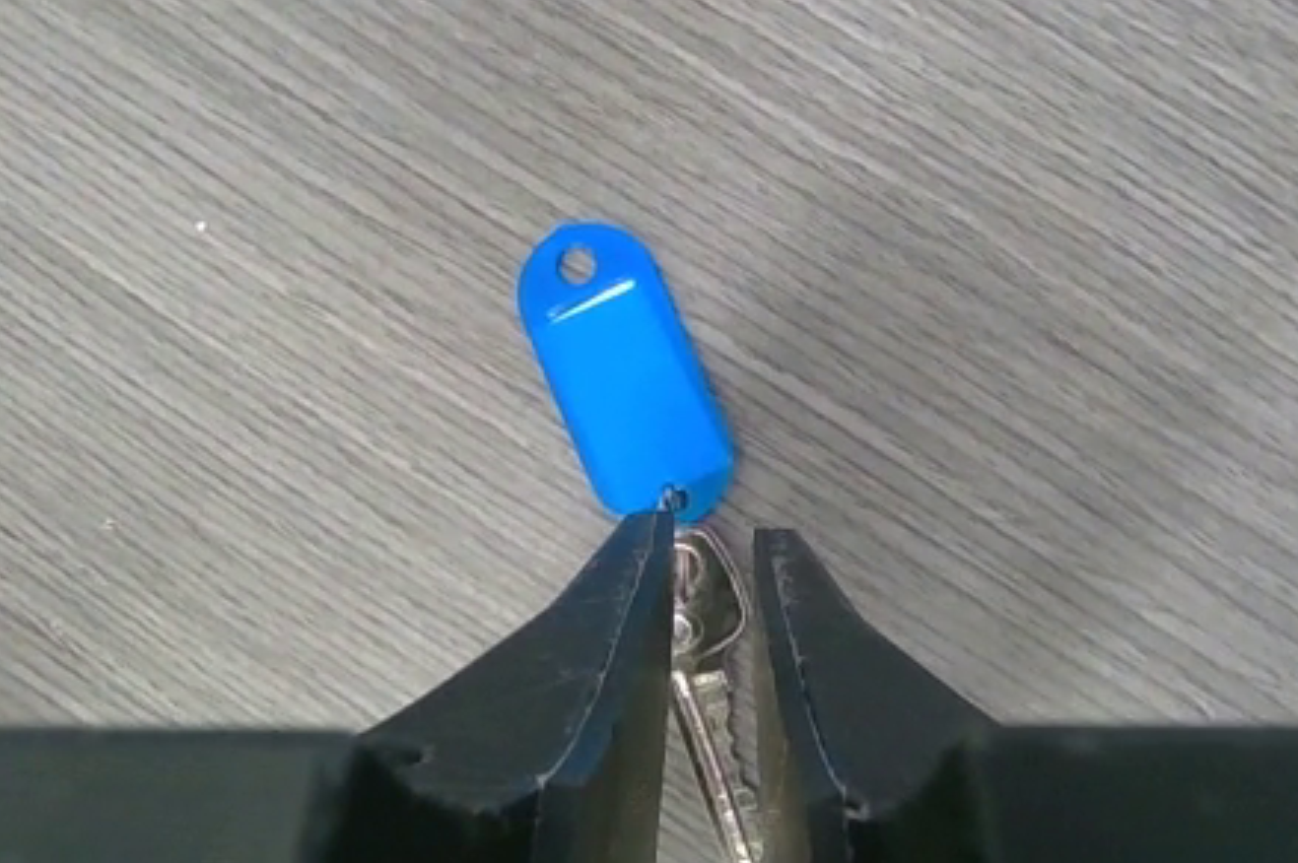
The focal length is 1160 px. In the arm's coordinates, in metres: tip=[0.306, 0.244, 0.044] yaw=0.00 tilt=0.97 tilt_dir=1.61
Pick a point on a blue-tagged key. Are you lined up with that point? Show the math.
Blue-tagged key: pixel (607, 332)
Where the gripper would land if lowered vertically: (716, 553)
Error right in the picture ≈ -0.017 m
Error up in the picture ≈ 0.033 m
Picture right, in the arm's axes = (cos(yaw), sin(yaw)) = (cos(0.00), sin(0.00)) = (1.000, 0.000)
Picture up, in the arm's axes = (-sin(yaw), cos(yaw)) = (0.000, 1.000)
Move = error right · picture right + error up · picture up = -0.017 · (1.000, 0.000) + 0.033 · (0.000, 1.000) = (-0.017, 0.033) m
Goal = tip + move = (0.306, 0.244) + (-0.017, 0.033) = (0.289, 0.277) m
Distance to move = √((-0.017)² + 0.033²) = 0.037 m
Lined up (within 0.02 m)? 0.037 ≥ 0.02, so no
